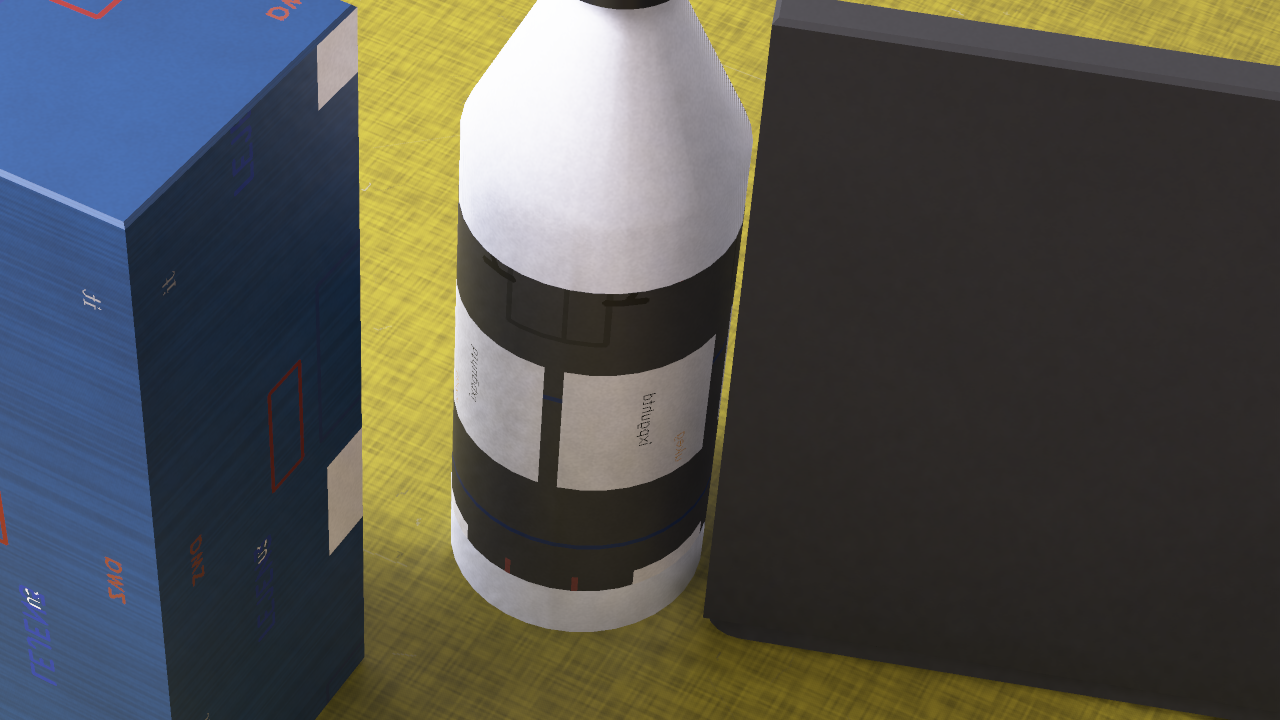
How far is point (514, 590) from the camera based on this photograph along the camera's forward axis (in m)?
0.619

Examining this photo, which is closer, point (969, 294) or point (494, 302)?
point (969, 294)

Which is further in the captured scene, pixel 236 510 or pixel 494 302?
pixel 494 302

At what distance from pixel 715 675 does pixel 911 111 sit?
0.195m

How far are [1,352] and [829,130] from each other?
0.154m

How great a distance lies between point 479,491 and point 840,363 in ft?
0.370

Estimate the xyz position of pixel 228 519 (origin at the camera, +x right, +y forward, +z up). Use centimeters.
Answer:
(-8.0, 51.5, -3.1)

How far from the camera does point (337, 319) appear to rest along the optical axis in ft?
1.727

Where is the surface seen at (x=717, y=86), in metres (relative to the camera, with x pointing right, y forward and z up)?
(0.016, 0.541, 0.056)

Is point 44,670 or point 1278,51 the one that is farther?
point 1278,51

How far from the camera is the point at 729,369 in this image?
69.1 cm

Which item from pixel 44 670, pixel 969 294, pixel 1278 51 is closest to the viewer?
pixel 969 294

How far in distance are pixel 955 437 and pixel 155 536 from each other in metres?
0.165

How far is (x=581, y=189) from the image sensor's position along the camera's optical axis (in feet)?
1.745

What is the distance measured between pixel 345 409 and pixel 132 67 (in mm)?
108

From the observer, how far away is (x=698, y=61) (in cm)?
53.4

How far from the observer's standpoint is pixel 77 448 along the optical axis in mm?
482

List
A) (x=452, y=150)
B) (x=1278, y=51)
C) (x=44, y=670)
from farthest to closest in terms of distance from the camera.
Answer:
(x=1278, y=51) > (x=452, y=150) > (x=44, y=670)

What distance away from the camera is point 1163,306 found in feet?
1.633

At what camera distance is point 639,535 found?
0.604 metres

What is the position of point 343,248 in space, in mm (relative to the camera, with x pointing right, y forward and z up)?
(-58, 516, 22)

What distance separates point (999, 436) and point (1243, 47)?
12.10 inches

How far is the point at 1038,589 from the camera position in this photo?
58.5cm
